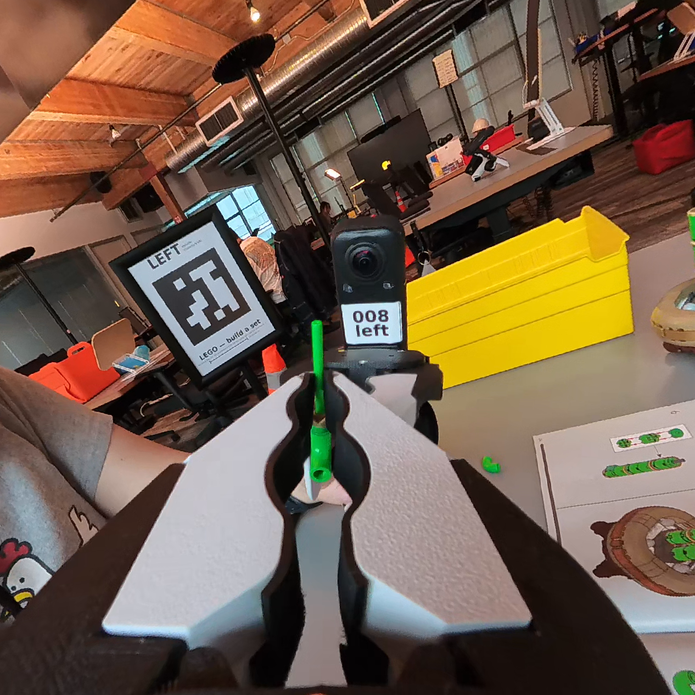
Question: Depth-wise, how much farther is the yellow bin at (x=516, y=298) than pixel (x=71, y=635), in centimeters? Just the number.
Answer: 43.9

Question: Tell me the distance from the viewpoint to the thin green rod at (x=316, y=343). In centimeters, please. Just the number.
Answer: 15.1

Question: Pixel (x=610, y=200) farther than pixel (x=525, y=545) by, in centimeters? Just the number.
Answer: 384.7

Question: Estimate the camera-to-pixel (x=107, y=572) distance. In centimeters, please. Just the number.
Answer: 6.5

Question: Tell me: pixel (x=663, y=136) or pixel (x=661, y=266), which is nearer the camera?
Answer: pixel (x=661, y=266)

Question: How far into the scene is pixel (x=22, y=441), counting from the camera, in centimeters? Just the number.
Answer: 39.6

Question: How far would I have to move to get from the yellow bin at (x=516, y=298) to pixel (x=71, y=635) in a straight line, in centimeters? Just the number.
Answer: 49.6

